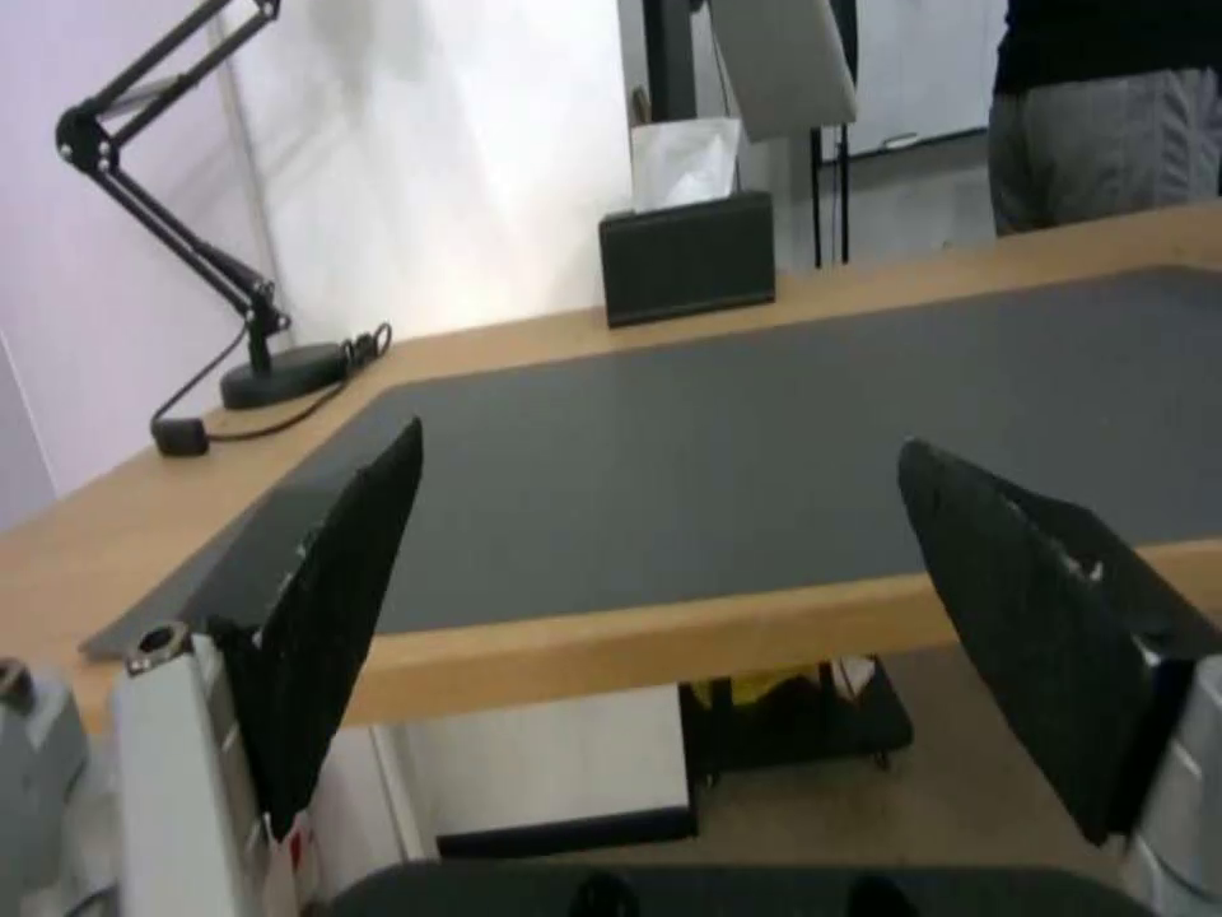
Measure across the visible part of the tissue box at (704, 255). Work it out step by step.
Real size ~ 19.1 cm
Opposite edges: (603, 273), (773, 244)
Size in the image = sqrt((773 - 603)**2 + (273 - 244)**2) = 172 px
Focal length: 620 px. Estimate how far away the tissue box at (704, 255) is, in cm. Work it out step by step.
Depth = focal length * real size / size in the image = 620 * 19.1 / 172 = 68.8 cm
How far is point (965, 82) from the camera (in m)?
2.562
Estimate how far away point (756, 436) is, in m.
0.403
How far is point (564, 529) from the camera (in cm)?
34.7
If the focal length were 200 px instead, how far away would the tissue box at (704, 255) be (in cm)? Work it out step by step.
Depth = focal length * real size / size in the image = 200 * 19.1 / 172 = 22.2 cm
